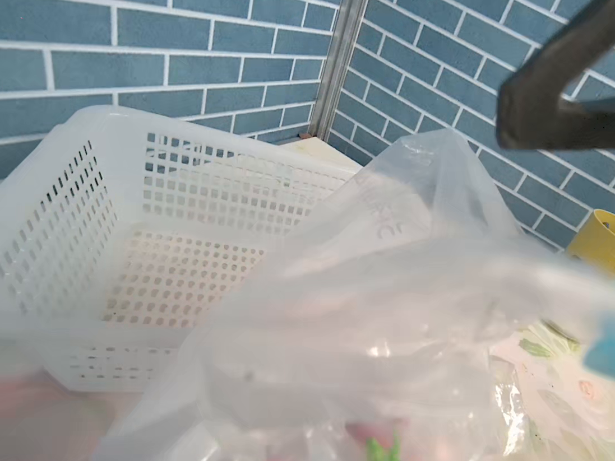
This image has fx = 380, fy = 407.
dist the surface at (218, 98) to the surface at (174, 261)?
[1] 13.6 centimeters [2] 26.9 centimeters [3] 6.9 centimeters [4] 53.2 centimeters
[2] 26.9 centimeters
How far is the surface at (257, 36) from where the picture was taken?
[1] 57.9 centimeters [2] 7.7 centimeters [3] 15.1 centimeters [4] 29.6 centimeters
[1] 57.9 centimeters
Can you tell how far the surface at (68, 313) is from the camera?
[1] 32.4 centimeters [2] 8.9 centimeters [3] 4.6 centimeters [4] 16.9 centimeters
[1] 32.4 centimeters
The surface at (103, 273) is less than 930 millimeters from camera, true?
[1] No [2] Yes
[2] Yes
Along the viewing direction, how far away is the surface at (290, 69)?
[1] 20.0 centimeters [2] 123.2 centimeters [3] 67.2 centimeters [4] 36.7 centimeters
[3] 67.2 centimeters
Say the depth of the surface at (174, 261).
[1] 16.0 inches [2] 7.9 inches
[1] 16.0 inches
